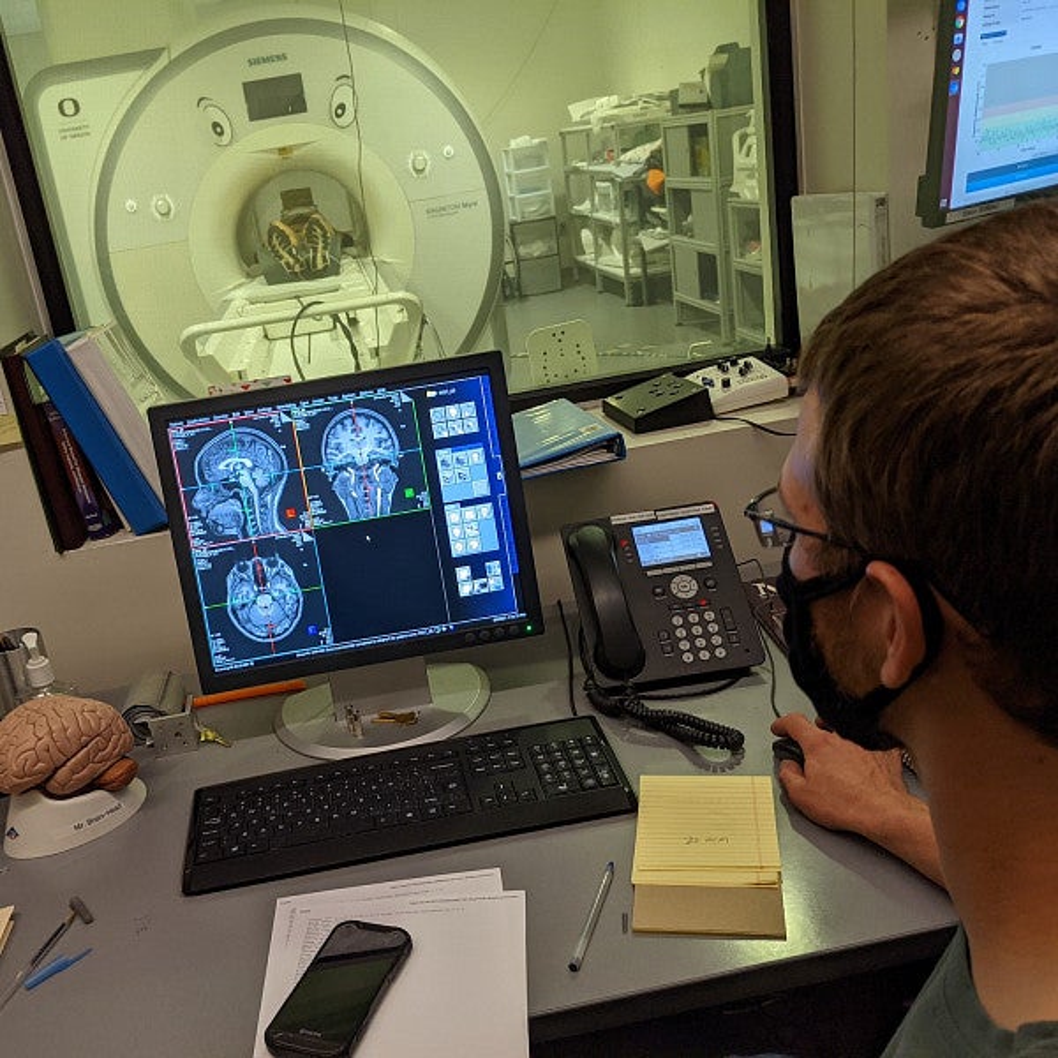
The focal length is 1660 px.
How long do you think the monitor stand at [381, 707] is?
22 centimetres
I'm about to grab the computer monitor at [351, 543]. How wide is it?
37 centimetres
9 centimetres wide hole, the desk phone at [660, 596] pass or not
no
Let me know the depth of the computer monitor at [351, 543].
164 centimetres
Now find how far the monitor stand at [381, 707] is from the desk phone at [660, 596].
31 centimetres
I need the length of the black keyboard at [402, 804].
40 centimetres
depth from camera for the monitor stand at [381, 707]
170 centimetres
